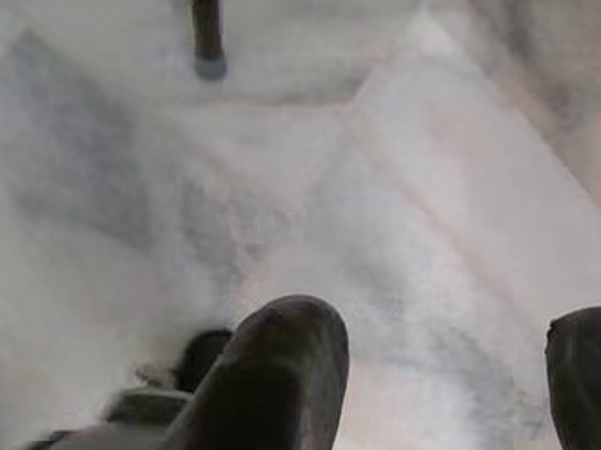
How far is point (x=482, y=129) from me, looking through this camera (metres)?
0.650 m
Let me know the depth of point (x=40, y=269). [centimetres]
64.5 cm
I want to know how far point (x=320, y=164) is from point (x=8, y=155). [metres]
0.257 m
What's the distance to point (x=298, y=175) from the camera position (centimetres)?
64.9 cm
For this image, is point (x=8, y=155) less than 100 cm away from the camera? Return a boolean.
True
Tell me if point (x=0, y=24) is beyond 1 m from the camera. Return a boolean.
False
